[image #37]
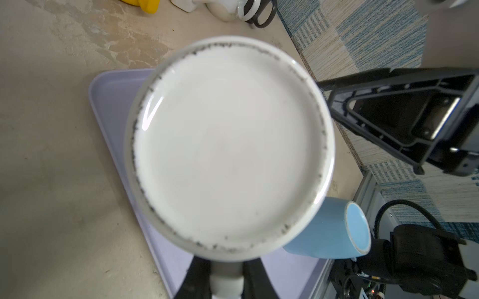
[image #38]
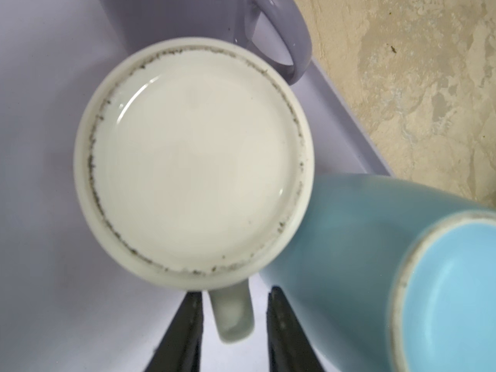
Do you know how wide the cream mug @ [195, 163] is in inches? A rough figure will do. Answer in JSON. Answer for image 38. {"value_in": 3}
